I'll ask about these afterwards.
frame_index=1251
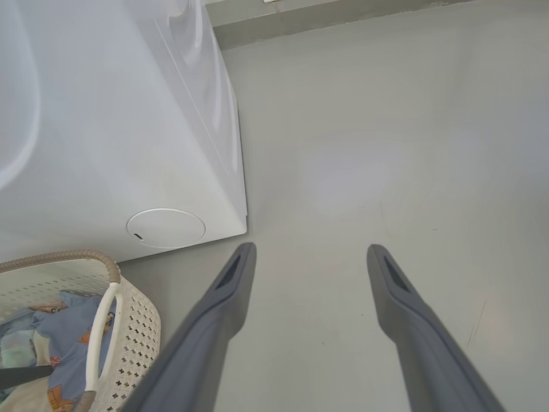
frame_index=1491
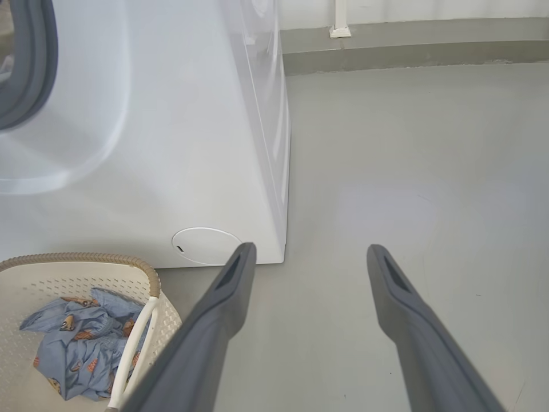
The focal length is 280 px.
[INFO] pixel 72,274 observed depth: 42 cm
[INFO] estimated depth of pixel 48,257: 39 cm
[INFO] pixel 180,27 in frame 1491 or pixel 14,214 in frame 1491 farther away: pixel 14,214 in frame 1491
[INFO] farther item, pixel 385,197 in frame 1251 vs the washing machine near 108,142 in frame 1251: pixel 385,197 in frame 1251
